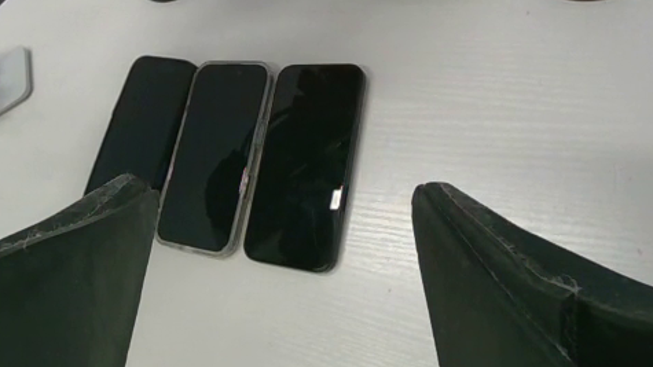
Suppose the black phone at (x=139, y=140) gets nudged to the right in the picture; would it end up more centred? Yes.
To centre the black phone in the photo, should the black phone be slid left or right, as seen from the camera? Right.
